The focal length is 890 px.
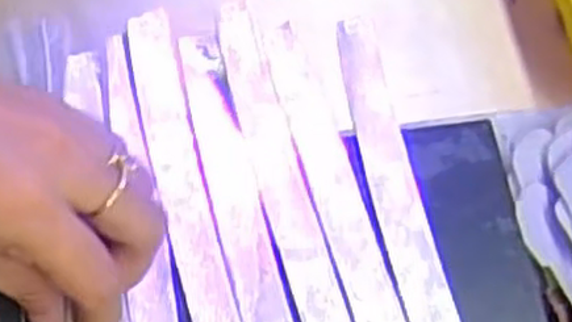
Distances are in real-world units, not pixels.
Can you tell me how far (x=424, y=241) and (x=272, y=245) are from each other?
0.194 feet

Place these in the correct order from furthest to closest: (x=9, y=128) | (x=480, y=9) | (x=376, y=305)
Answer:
1. (x=480, y=9)
2. (x=376, y=305)
3. (x=9, y=128)

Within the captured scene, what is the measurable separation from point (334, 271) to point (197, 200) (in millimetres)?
60

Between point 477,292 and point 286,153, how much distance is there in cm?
9.1

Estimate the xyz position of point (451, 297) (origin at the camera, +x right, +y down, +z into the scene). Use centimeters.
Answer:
(6.2, 5.2, 34.8)

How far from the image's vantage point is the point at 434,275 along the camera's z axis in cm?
35.2

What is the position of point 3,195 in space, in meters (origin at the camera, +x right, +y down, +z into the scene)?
(-0.083, 0.010, 0.255)

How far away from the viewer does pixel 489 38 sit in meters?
0.454

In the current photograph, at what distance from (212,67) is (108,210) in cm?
12.2

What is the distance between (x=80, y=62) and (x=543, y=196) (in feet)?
0.672

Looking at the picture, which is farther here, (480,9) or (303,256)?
(480,9)

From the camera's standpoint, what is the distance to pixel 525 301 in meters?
0.354

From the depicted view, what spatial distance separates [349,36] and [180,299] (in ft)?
0.431

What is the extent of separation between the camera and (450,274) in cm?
35.2

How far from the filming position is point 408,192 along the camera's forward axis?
0.364m

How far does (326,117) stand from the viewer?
387mm

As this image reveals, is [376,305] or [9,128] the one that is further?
[376,305]

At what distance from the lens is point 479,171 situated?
14.75 inches

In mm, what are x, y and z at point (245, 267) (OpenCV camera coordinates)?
(-16, 41, 344)

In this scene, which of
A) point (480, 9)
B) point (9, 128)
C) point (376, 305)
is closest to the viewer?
point (9, 128)

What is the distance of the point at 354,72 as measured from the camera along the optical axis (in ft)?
1.251

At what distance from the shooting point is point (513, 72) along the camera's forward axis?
17.66 inches
